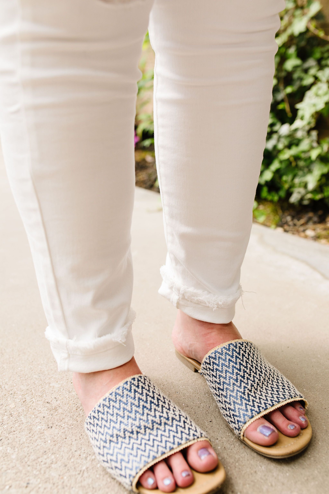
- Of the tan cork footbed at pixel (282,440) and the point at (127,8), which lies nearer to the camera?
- The point at (127,8), by the look of it.
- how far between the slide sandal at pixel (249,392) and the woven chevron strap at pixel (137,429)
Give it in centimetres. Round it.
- It's about 16 centimetres.
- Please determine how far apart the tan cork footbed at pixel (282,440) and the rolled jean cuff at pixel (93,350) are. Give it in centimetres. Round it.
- roughly 27 centimetres
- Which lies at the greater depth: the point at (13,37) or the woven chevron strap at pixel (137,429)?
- Looks like the woven chevron strap at pixel (137,429).
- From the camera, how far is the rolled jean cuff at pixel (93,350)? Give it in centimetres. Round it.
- Somewhere near 70 centimetres.
